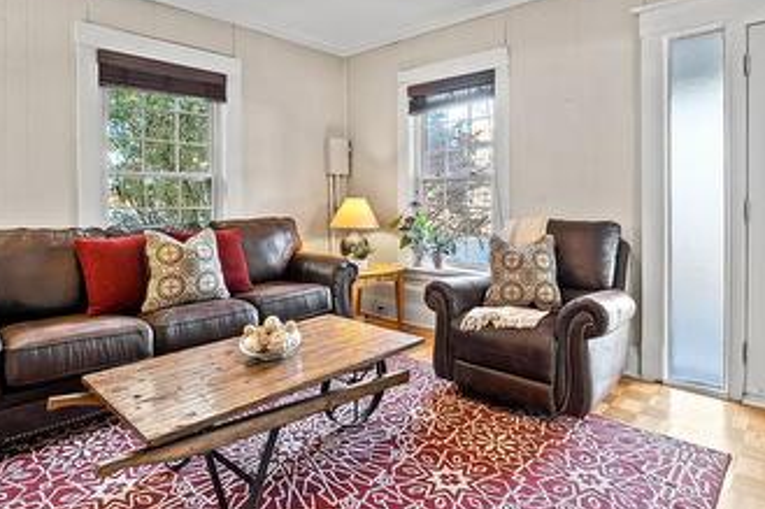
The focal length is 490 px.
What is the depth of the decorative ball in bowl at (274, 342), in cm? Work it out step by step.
Endpoints: (239, 340), (302, 340)
Actual size ≈ 26.2 cm
Size in pixels = 302 - 239 = 63 px
Depth = focal length × actual size / size in pixels = 490 × 26.2 / 63 = 203.8 cm
